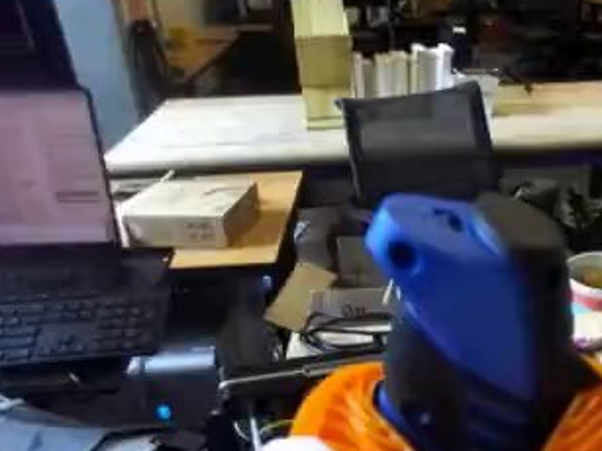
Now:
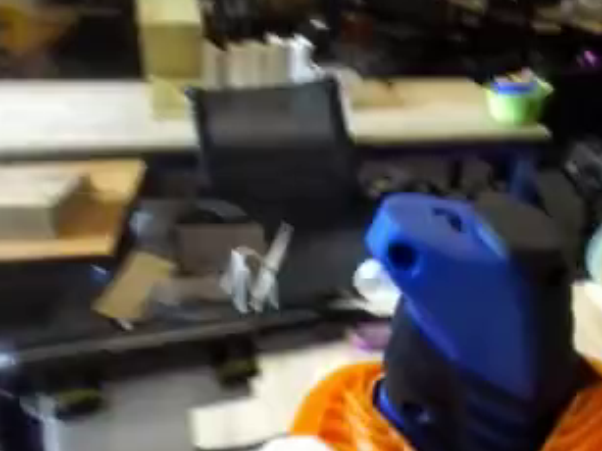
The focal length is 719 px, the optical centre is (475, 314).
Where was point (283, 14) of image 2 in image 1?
[424, 21]
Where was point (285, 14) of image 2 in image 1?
[426, 21]
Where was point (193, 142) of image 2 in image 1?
[345, 152]
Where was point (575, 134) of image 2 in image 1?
out of view
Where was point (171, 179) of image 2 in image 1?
[327, 190]
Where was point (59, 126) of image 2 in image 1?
[228, 140]
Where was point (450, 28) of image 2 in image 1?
[585, 26]
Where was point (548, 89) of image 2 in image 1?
out of view
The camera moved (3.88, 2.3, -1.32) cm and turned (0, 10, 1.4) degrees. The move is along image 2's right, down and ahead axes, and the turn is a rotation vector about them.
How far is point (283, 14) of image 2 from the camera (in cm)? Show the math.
Same point in image 1: (424, 21)
Lens distortion: small
With the camera's turn undone = (424, 21) rotated by (0, -10, -1.4) degrees = (288, 15)
Parallax in x = 288 - 283 = 5 px, too small to triangulate
Depth ≈ 378.0 cm
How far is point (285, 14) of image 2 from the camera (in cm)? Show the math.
Same point in image 1: (426, 21)
Lens distortion: small
With the camera's turn undone = (426, 21) rotated by (0, -10, -1.4) degrees = (290, 15)
Parallax in x = 290 - 285 = 5 px, too small to triangulate
Depth ≈ 379.2 cm
